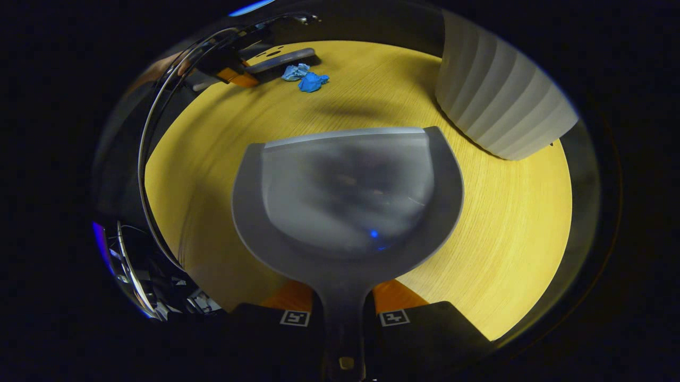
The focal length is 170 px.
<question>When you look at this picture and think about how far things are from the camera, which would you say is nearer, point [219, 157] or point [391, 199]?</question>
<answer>point [391, 199]</answer>
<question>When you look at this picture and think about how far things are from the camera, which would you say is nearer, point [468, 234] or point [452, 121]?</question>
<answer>point [468, 234]</answer>
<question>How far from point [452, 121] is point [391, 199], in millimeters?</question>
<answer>143</answer>
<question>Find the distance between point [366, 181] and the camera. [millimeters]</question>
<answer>148</answer>
